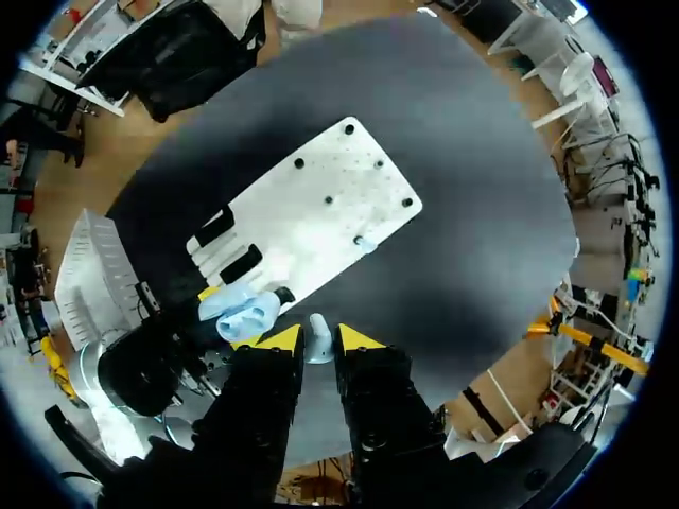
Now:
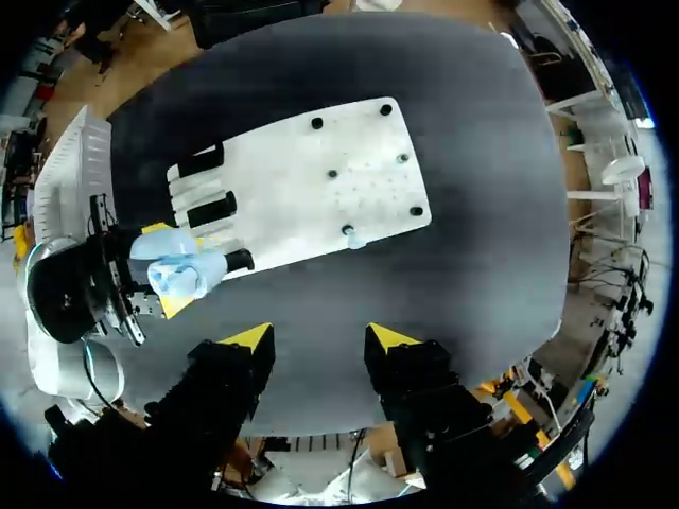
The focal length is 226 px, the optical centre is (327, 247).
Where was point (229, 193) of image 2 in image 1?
[251, 246]
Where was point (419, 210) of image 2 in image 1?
[409, 201]
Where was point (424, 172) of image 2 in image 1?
[401, 168]
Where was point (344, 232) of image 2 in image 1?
[356, 243]
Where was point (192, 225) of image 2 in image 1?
[228, 283]
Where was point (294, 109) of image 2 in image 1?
[275, 158]
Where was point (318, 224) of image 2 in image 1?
[334, 244]
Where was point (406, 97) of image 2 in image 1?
[362, 109]
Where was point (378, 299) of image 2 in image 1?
[405, 287]
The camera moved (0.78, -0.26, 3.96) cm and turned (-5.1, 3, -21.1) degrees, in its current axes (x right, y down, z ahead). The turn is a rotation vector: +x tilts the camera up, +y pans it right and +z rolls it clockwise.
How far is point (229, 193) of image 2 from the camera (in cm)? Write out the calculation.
Same point in image 1: (251, 246)
Lens distortion: too large to triangulate
Depth by eye ≈ 19.8 cm
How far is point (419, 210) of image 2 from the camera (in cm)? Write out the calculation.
Same point in image 1: (409, 201)
Lens distortion: too large to triangulate
Depth by eye ≈ 23.0 cm
